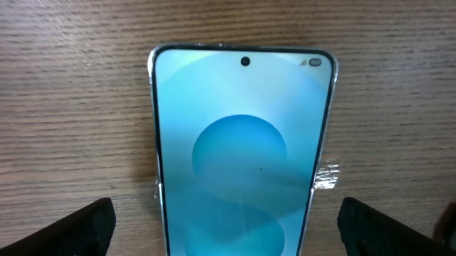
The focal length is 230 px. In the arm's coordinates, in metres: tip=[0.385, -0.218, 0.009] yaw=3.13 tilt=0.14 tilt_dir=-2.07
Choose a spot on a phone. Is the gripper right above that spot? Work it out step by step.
Phone: pixel (243, 96)
Going straight down, the gripper lands at: (224, 194)
Offset right in the image ~ 0.006 m
Offset up in the image ~ 0.045 m
Image right, in the arm's axes = (cos(yaw), sin(yaw)) = (cos(3.13), sin(3.13)) = (-1.000, 0.012)
Image up, in the arm's axes = (-sin(yaw), cos(yaw)) = (-0.012, -1.000)
Move = offset right * image right + offset up * image up = 0.006 * (-1.000, 0.012) + 0.045 * (-0.012, -1.000) = (-0.007, -0.045) m
Target = tip + move = (0.385, -0.218) + (-0.007, -0.045) = (0.378, -0.263) m
Length of the move = sqrt((-0.007)**2 + (-0.045)**2) = 0.046 m
Lined up (within 0.02 m)? 0.046 >= 0.02, so no
